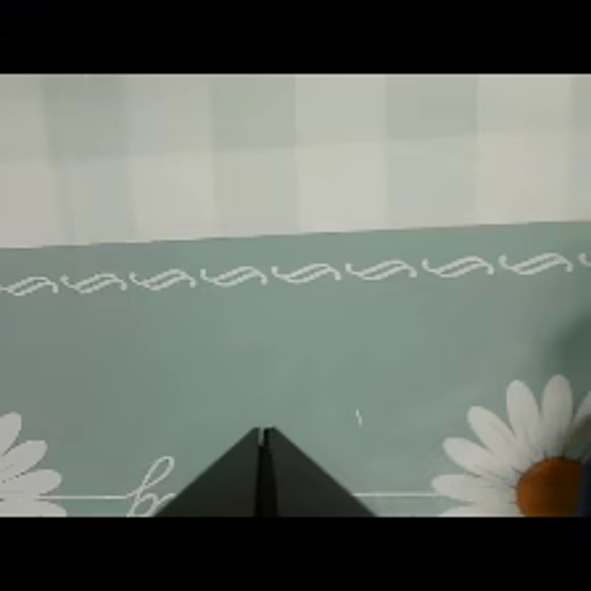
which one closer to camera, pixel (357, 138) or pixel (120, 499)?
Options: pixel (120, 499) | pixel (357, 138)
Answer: pixel (357, 138)
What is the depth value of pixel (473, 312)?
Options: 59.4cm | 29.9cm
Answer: 29.9cm
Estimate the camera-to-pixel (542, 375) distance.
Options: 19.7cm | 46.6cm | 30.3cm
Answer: 30.3cm
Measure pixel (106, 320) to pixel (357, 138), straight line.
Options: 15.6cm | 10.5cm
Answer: 15.6cm
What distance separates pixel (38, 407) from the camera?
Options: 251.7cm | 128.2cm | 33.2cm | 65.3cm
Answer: 33.2cm
